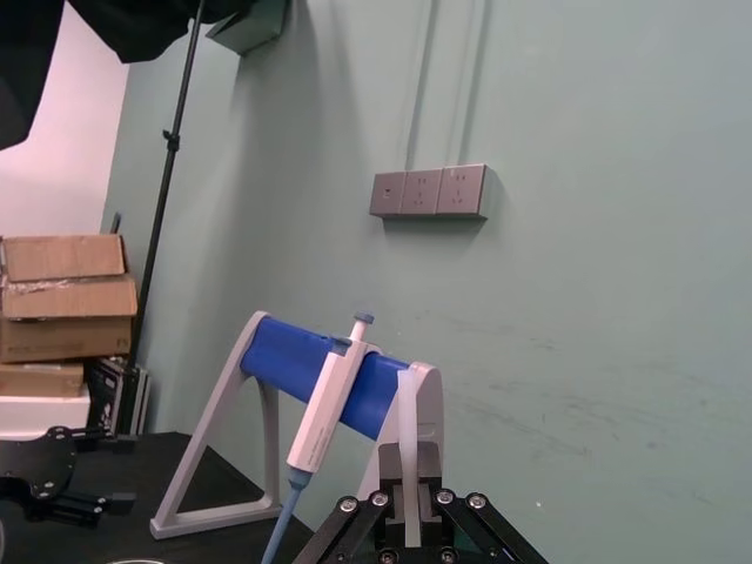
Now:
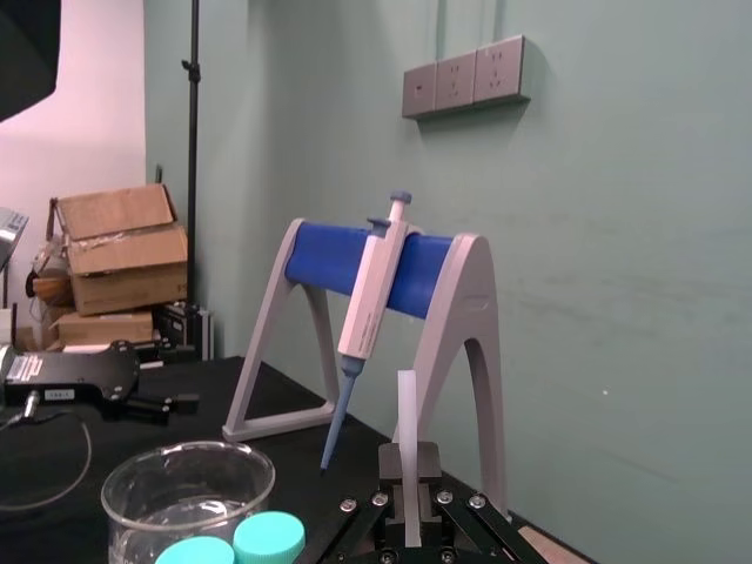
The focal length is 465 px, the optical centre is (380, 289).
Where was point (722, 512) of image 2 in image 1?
out of view
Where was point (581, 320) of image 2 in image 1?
[519, 430]
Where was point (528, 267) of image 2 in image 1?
[474, 372]
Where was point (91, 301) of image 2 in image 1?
[17, 347]
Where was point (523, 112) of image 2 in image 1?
[480, 228]
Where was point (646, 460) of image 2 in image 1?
out of view
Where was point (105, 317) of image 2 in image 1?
[29, 367]
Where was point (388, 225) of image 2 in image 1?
[349, 344]
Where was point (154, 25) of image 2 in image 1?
[138, 82]
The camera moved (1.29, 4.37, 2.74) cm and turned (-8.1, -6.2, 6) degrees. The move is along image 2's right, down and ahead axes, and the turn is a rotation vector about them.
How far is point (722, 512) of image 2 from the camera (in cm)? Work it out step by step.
Same point in image 1: out of view, so can't triangulate
Depth ≈ 55.1 cm
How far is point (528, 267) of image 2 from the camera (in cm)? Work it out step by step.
Same point in image 1: (474, 372)
Lens distortion: small
With the camera's turn undone = (474, 372) rotated by (8.1, 6.2, -6) degrees = (531, 294)
Parallax in y = 294 - 267 = 27 px
Pixels from centre = 294 - 289 = 5 px
Depth = (focal length * move down - pixels from centre * move ahead) / parallax = (465 * 4.37 - 5 * 2.74) / 27 = (2032.05 - 13.7) / 27 = 2018.35 / 27 = 74.8 cm
